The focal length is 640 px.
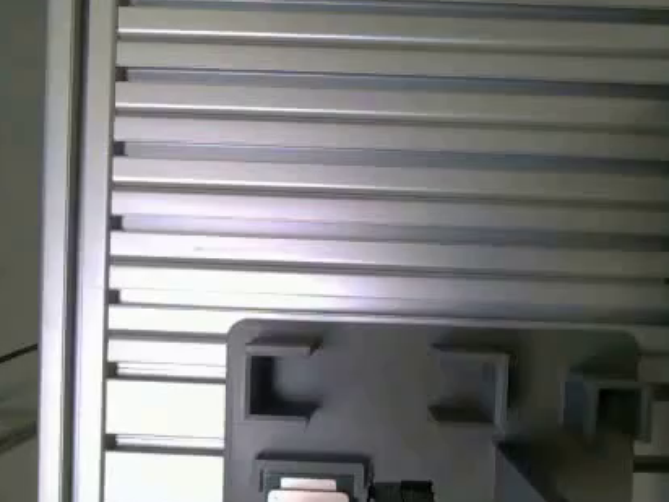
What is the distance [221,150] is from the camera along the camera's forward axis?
0.352 metres

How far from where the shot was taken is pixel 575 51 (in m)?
0.346

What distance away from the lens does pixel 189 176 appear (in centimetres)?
35.2

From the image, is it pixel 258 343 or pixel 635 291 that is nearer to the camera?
pixel 258 343

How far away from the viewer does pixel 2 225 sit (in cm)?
121.6

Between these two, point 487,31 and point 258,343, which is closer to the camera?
point 258,343

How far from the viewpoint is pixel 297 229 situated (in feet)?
1.141

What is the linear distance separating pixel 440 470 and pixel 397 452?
0.99 inches

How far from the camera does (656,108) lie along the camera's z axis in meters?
0.342

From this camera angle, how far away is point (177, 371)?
34.7 centimetres

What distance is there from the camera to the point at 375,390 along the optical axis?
1.094 ft

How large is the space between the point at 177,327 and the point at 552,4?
26.4 centimetres

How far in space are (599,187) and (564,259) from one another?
4.2 centimetres

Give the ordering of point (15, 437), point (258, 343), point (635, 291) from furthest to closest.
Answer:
1. point (15, 437)
2. point (635, 291)
3. point (258, 343)

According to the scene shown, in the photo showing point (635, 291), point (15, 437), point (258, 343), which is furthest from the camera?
point (15, 437)

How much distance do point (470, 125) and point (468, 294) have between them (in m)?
0.090

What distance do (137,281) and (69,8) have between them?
15.1cm

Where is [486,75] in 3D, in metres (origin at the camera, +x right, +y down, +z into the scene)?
(0.081, -0.092, 0.347)

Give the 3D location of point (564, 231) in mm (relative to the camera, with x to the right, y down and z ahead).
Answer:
(123, -10, 341)

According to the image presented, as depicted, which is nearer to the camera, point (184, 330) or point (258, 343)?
point (258, 343)

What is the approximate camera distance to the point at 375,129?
0.349 meters

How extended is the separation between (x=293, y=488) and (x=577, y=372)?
0.524 feet

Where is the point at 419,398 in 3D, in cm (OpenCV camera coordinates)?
(4.5, 7.8, 33.2)
